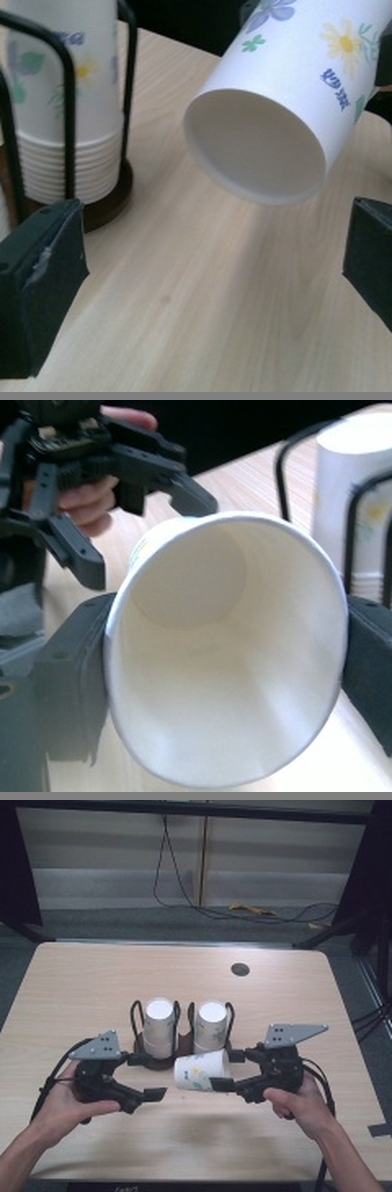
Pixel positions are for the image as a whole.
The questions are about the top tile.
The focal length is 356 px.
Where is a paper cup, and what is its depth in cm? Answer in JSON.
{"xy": [293, 98], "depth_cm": 10.8}
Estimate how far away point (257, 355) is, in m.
0.202
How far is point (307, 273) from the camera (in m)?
0.253
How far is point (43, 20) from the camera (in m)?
0.163
